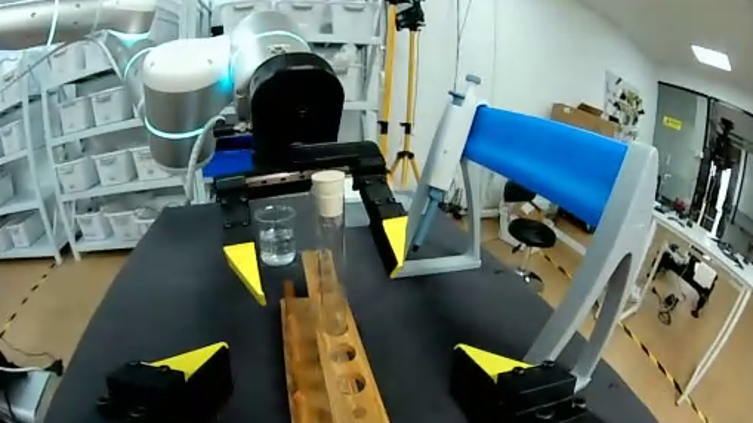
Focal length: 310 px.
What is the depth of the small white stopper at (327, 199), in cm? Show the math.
Physical size ~ 3.0 cm
Edges: (327, 170), (327, 216)
Size in the image = 216 - 170 = 46 px
Depth = focal length * physical size / size in the image = 310 * 3.0 / 46 = 20.2 cm
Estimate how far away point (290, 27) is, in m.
0.321
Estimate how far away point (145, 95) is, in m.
0.284
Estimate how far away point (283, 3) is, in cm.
141.0
